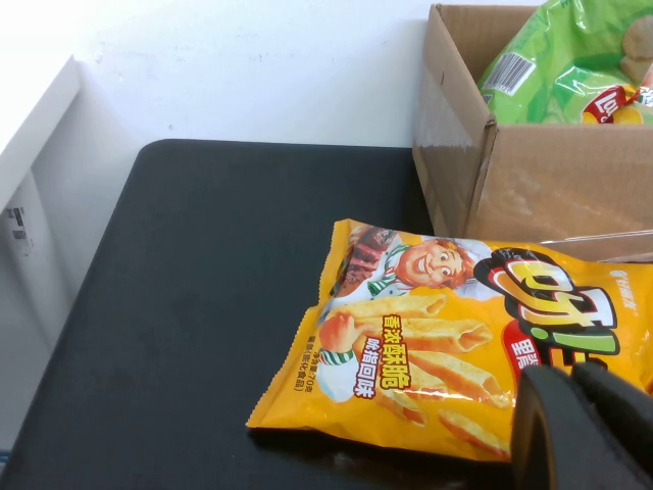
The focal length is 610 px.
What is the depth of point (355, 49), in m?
0.586
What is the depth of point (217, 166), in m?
0.608
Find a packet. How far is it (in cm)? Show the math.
Pixel: (415, 344)
Edge pixels: (442, 454), (473, 240)
Size in pixels = sqrt((473 - 442)^2 + (454 - 240)^2) = 216 px
True size: about 13.9 cm
Depth = focal length * true size / size in pixels = 610 * 13.9 / 216 = 39.3 cm
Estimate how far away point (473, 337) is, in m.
0.354
